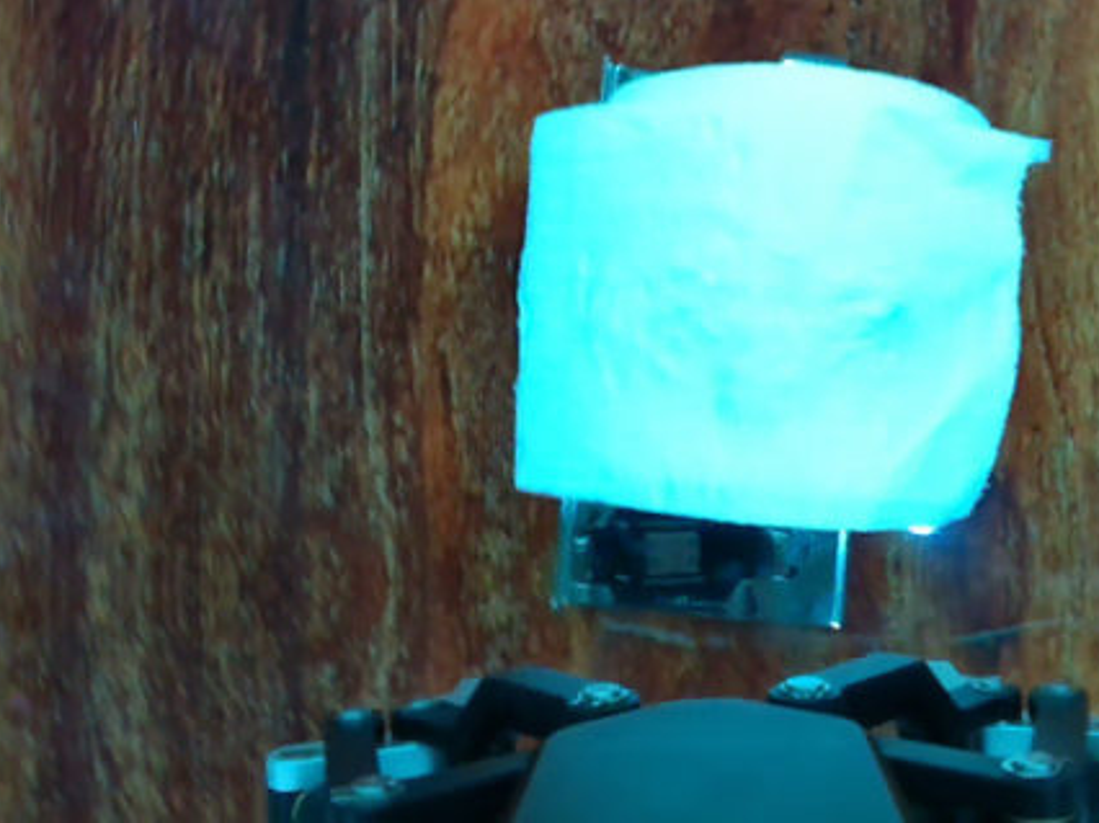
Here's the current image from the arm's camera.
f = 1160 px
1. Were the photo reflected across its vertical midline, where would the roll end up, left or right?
left
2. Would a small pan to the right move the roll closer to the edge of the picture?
no
